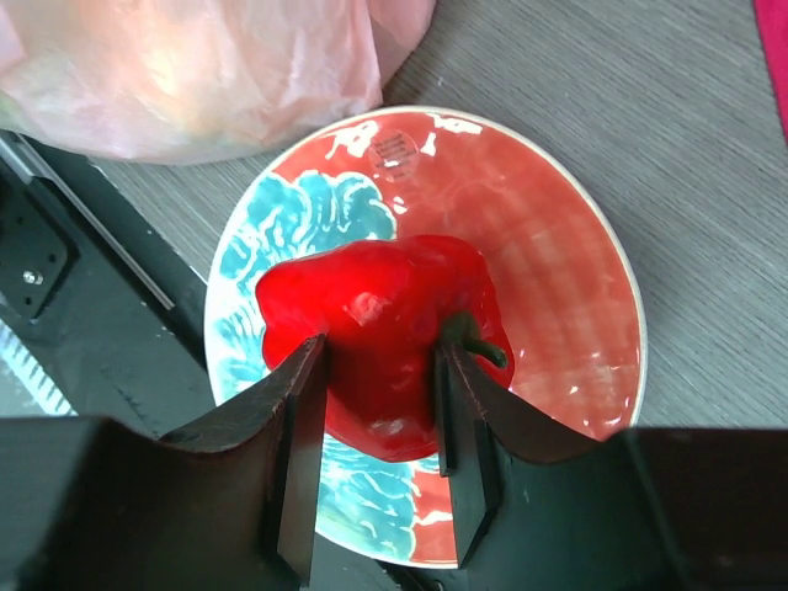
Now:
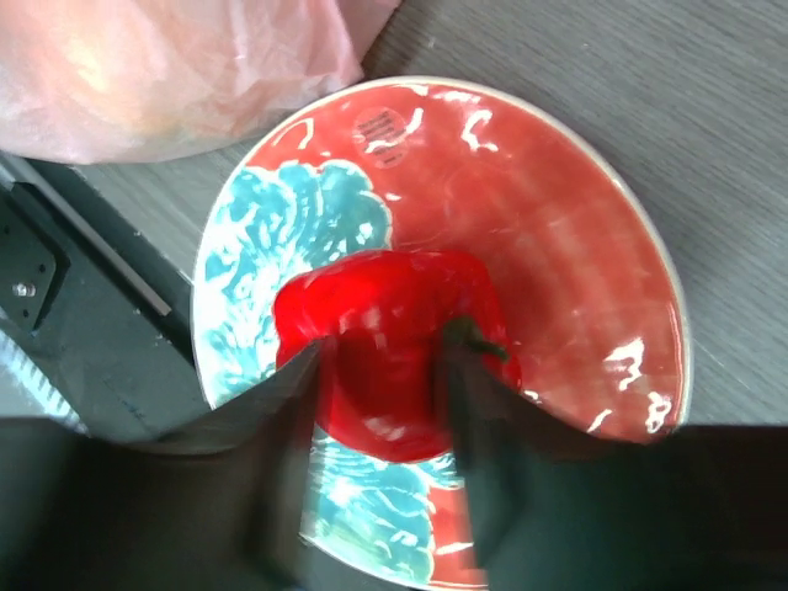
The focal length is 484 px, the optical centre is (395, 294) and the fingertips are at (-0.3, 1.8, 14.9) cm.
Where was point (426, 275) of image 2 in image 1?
[432, 266]
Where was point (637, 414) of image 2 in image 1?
[600, 401]
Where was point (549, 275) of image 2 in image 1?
[531, 280]
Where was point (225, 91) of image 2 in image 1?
[272, 103]
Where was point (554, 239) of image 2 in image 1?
[536, 249]
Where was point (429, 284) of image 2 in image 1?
[434, 274]
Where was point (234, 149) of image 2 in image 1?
[255, 159]
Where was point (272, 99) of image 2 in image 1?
[304, 115]
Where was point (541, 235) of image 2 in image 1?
[525, 246]
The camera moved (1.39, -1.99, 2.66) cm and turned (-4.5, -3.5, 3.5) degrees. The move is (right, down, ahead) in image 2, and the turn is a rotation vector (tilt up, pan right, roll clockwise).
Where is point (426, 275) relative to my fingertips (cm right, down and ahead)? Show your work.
In image 1: (432, 266)
Lens distortion: small
Corrected for the turn = (432, 266) rotated by (4.5, 3.5, -3.5) degrees = (459, 224)
Parallax in y = 224 − 275 = -51 px
Pixels from centre = 224 − 294 = -70 px
Depth = (focal length × move down − pixels from centre × move ahead) ÷ parallax = (484 × (-1.99) − (-70) × 2.66) ÷ (-51) = (-963.16 − (-186.2)) ÷ (-51) = -776.96 ÷ (-51) = 15.2 cm
Right of the camera = (x − centre x) × depth ÷ focal length = (426 − 395) × 15.2 ÷ 484 = 1.0 cm
Down from the camera = (y − centre y) × depth ÷ focal length = (275 − 294) × 15.2 ÷ 484 = -0.6 cm
Offset = (right, down, depth) − fingertips = (1.0, -0.6, 15.2) − (-0.3, 1.8, 14.9) = (1.3, -2.4, 0.3) cm
Would the fingertips close on that exact spot? no
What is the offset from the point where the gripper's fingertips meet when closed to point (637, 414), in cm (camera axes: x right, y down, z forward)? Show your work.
In image 1: (600, 401)
Lens distortion: small
Corrected for the turn = (600, 401) rotated by (4.5, 3.5, -3.5) degrees = (638, 350)
Parallax in y = 350 − 414 = -64 px
Pixels from centre = 350 − 294 = 56 px
Depth = (focal length × move down − pixels from centre × move ahead) ÷ parallax = (484 × (-1.99) − 56 × 2.66) ÷ (-64) = (-963.16 − 148.96) ÷ (-64) = -1112.12 ÷ (-64) = 17.4 cm
Right of the camera = (x − centre x) × depth ÷ focal length = (637 − 395) × 17.4 ÷ 484 = 8.7 cm
Down from the camera = (y − centre y) × depth ÷ focal length = (414 − 294) × 17.4 ÷ 484 = 4.3 cm
Offset = (right, down, depth) − fingertips = (8.7, 4.3, 17.4) − (-0.3, 1.8, 14.9) = (9.0, 2.5, 2.5) cm
Would the fingertips close on that exact spot? no
